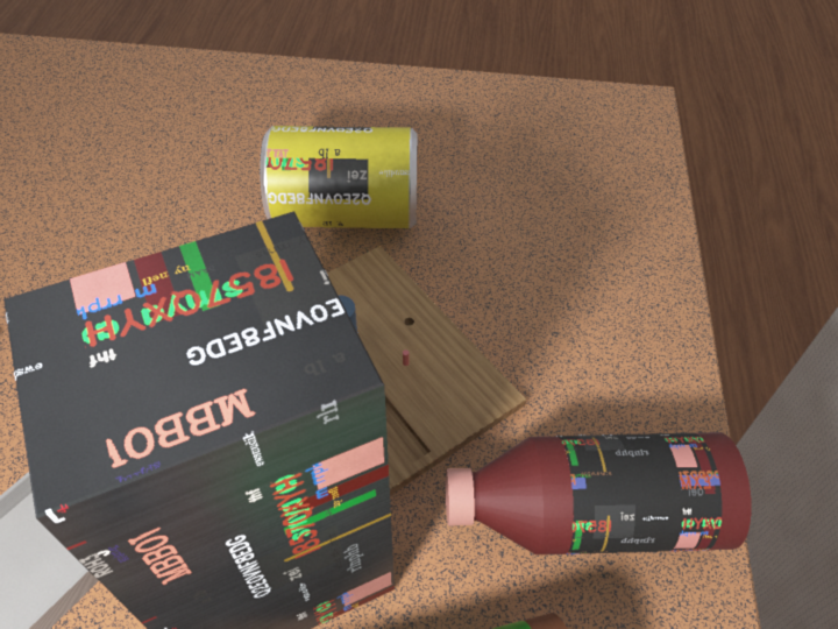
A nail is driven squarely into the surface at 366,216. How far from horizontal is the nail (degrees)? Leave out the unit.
7

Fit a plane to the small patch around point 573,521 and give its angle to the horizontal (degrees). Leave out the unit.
50

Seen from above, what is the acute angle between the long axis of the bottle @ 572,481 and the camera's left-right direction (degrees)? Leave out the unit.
2

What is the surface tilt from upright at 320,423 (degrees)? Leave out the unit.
0

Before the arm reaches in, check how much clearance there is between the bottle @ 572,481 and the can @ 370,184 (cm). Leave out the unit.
19

